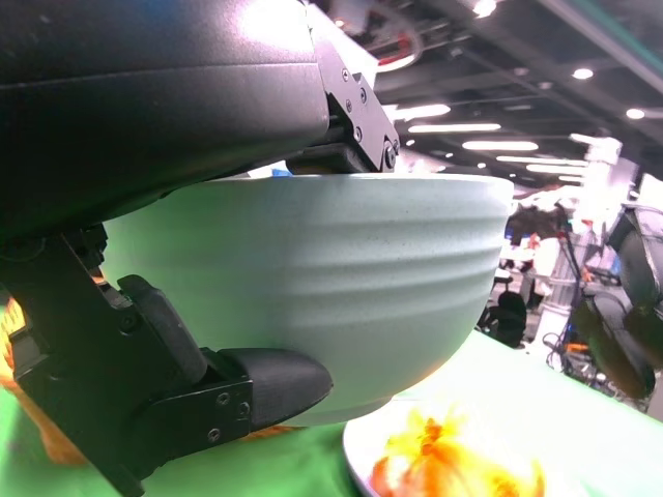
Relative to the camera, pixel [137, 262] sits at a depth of 4 in.
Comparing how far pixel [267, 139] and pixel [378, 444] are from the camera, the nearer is pixel [267, 139].
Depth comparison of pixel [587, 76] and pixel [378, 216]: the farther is pixel [587, 76].
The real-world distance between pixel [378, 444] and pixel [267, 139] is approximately 13 in.
